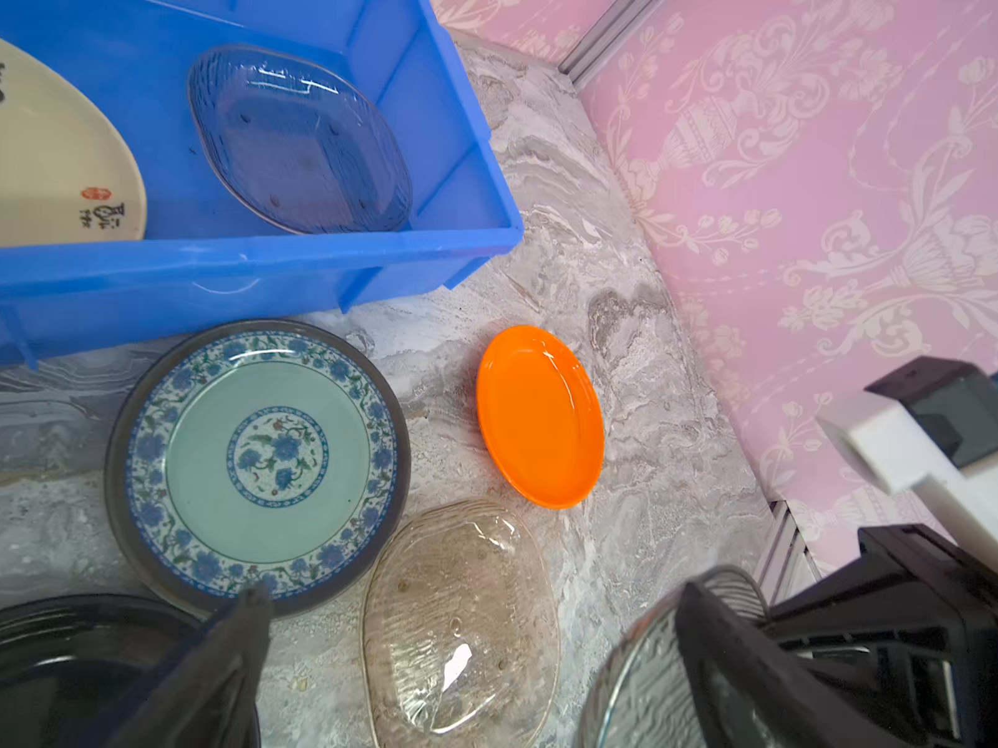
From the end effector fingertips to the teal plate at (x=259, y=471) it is 7.1 in.
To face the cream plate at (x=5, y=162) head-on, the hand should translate 8.9 in left and 3.1 in up.
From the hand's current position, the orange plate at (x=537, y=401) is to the right.
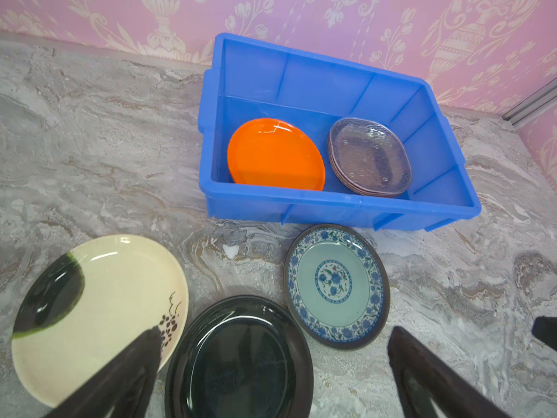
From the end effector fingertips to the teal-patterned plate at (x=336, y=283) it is 9.8 in.
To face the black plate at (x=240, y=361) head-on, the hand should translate 1.4 in left and 6.6 in down.
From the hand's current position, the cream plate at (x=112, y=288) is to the left.
